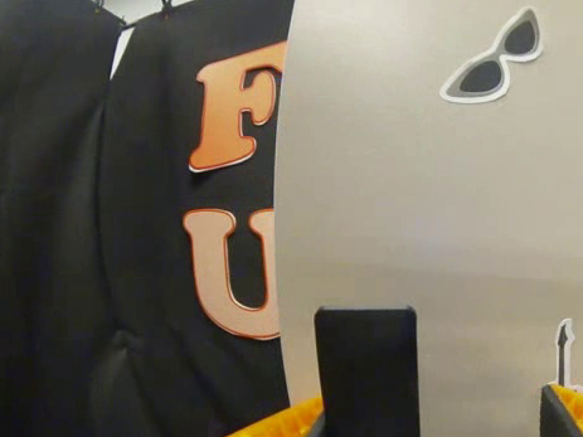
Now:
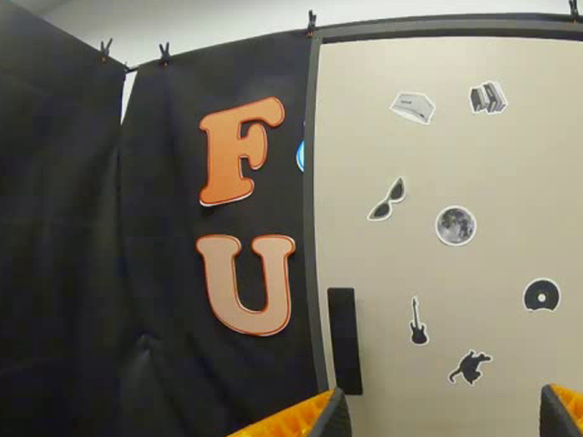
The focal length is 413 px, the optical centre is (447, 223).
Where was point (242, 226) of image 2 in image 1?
[238, 197]
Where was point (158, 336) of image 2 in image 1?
[137, 332]
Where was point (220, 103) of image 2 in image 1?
[224, 52]
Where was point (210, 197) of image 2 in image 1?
[202, 160]
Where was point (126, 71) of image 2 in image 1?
[122, 26]
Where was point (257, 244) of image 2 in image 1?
[256, 221]
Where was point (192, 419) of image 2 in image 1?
[176, 434]
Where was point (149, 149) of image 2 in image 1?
[138, 108]
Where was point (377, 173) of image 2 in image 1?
[434, 52]
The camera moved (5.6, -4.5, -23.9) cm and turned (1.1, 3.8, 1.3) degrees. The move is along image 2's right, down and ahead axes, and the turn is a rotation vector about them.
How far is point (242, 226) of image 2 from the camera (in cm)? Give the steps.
Match in image 1: (238, 197)
Lens distortion: too large to triangulate
Depth by eye ≈ 96.1 cm
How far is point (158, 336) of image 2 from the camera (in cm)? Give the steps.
Match in image 1: (137, 332)
Lens distortion: too large to triangulate
Depth by eye ≈ 90.3 cm
